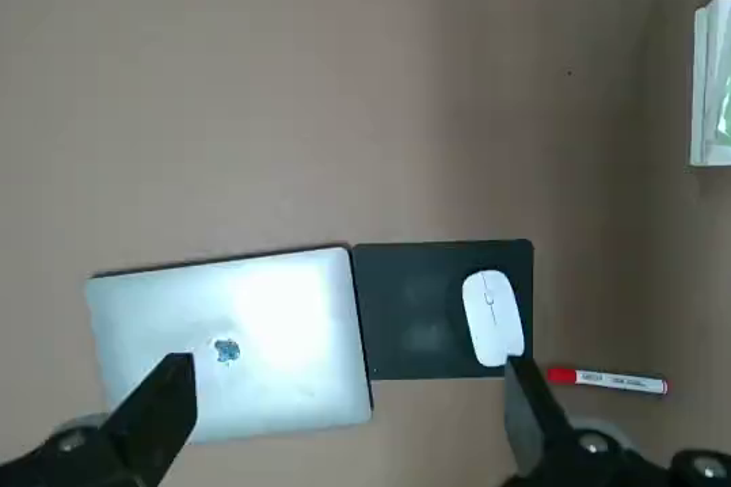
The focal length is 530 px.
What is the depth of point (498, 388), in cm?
62.0
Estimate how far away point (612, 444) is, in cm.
9.4
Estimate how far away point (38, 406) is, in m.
0.62
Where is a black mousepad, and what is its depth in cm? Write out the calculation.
Position in the image: (408, 282)
Endpoints: (442, 243), (446, 377)
Size in pixels = √((446 − 442)² + (377 − 243)²) = 134 px
Actual size ≈ 16.0 cm
Distance from the camera = focal length × actual size / size in pixels = 530 × 16.0 / 134 = 63.3 cm
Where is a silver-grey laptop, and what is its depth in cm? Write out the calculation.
Position in the image: (266, 326)
Endpoints: (100, 366), (360, 333)
Size in pixels = √((360 − 100)² + (366 − 333)²) = 262 px
Actual size ≈ 30.4 cm
Distance from the camera = focal length × actual size / size in pixels = 530 × 30.4 / 262 = 61.5 cm
